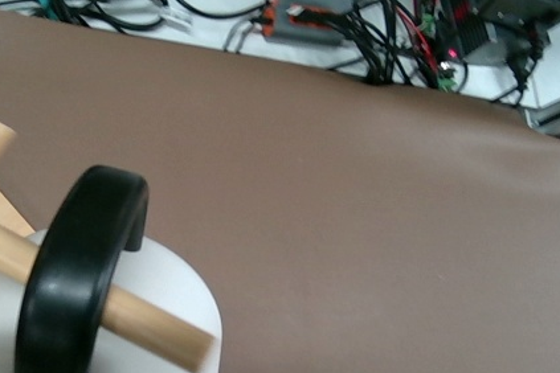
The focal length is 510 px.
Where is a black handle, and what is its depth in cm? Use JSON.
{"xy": [98, 224], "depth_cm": 11.1}
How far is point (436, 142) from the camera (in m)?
0.629
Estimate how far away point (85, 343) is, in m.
0.104
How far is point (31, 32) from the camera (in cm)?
45.7
